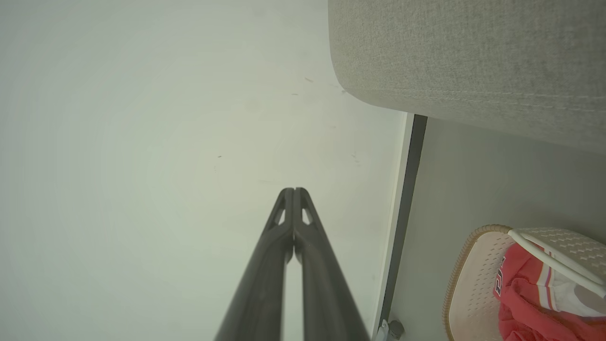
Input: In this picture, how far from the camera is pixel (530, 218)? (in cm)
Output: About 41.4 centimeters from the camera.
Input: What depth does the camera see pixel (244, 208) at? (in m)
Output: The camera is 0.700 meters from pixel (244, 208).
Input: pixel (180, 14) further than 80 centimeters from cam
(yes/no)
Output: no
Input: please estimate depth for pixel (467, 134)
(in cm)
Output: Somewhere near 53.3 centimeters.
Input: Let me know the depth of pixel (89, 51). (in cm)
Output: I'd say 47.4 centimeters.
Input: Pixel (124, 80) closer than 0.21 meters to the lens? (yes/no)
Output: no
